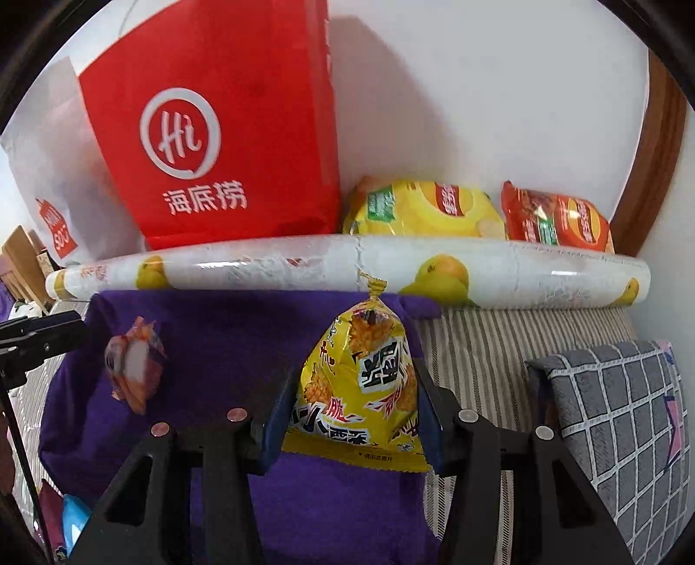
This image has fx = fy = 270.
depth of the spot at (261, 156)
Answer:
170mm
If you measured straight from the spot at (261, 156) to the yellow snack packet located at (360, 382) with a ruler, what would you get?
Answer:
170mm
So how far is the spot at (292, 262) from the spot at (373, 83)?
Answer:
209mm
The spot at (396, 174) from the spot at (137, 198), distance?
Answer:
293mm
